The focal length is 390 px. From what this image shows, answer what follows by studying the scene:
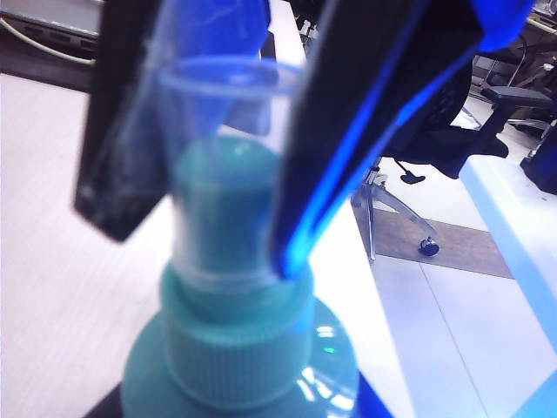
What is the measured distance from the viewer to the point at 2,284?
15.5cm

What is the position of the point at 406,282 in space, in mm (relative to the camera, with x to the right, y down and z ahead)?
(400, 242, 1319)

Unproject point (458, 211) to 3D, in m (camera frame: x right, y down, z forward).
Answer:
(0.763, 0.005, 1.757)

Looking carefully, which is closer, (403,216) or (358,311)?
(358,311)

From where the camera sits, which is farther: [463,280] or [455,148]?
[463,280]

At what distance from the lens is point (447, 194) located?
6.104ft

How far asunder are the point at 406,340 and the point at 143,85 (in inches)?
47.17

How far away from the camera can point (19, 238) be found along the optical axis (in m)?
0.17

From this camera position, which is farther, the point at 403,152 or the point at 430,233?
the point at 430,233

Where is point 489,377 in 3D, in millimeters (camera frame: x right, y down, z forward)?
(570, 469, 1111)

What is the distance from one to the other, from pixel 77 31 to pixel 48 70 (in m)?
0.04

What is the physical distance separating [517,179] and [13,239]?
1.402 feet

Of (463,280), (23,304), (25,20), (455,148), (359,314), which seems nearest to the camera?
(23,304)

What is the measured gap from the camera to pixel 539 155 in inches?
15.93

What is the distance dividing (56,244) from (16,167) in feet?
0.20

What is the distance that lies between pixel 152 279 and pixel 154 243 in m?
0.02

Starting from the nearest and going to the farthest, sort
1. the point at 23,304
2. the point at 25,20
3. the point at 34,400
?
the point at 34,400, the point at 23,304, the point at 25,20

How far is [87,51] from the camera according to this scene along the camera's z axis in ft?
1.04

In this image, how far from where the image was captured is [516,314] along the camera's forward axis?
135.5cm

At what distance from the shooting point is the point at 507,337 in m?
1.26

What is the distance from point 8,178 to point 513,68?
3.65 m

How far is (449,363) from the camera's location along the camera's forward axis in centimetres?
110.9

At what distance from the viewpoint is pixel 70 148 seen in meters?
0.23
